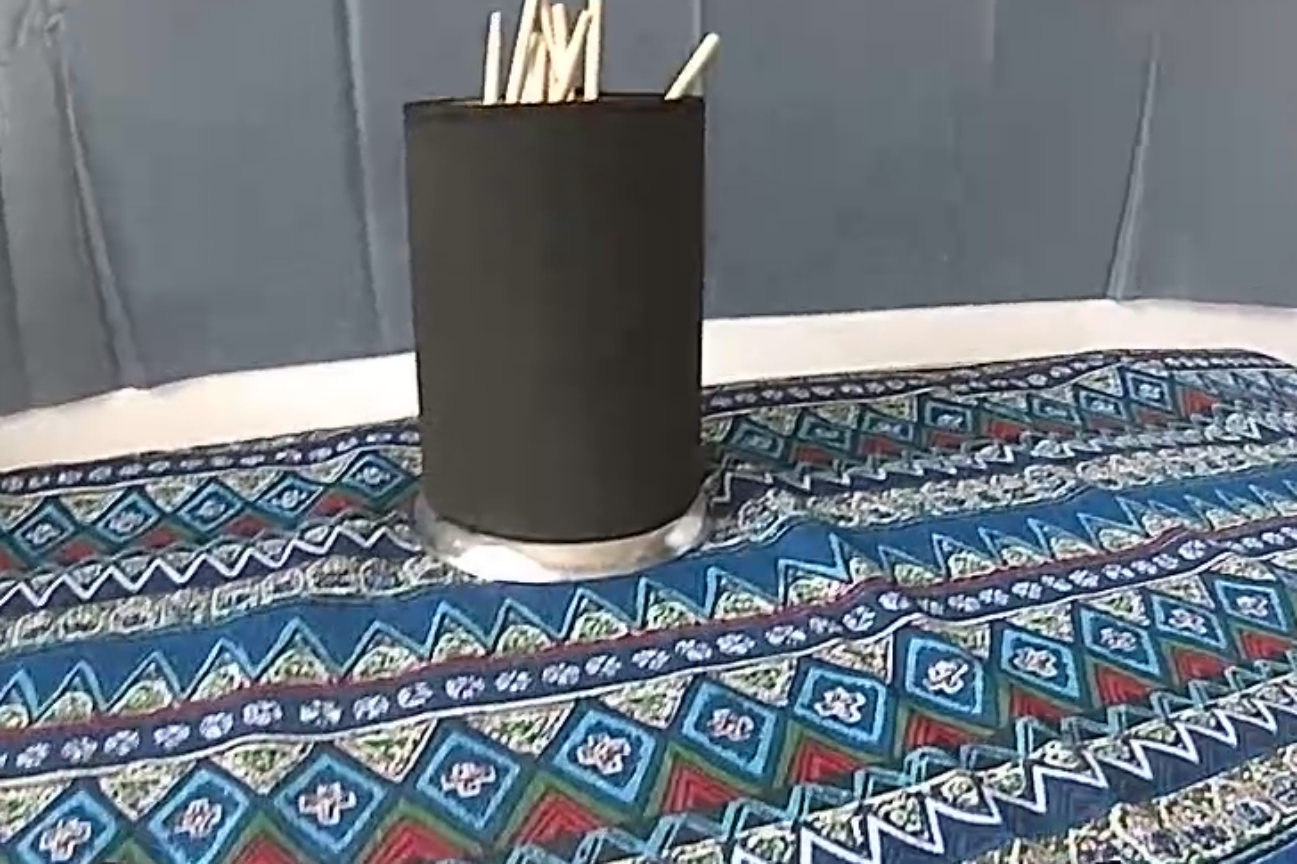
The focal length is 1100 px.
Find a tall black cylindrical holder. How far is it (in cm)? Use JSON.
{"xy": [556, 325], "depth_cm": 35.5}
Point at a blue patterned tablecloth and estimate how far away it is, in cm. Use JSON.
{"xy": [610, 832], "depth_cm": 26.5}
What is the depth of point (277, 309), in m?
0.589
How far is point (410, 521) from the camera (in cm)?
43.3
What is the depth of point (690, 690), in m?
0.320
